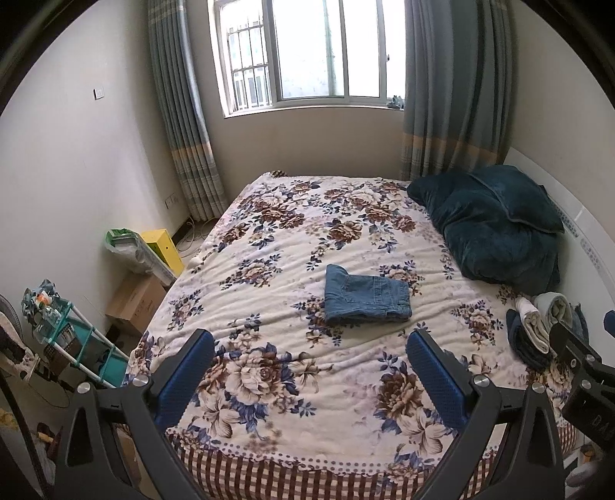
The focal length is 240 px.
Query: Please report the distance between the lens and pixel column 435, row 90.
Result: Roughly 1074 mm from the viewpoint.
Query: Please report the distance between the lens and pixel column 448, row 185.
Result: Roughly 1117 mm from the viewpoint.
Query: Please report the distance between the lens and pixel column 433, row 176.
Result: Roughly 1232 mm from the viewpoint.
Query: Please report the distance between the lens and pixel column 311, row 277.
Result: Roughly 900 mm from the viewpoint.
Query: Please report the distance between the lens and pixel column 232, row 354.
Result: Roughly 678 mm from the viewpoint.
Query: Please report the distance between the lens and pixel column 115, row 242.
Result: Roughly 1150 mm from the viewpoint.
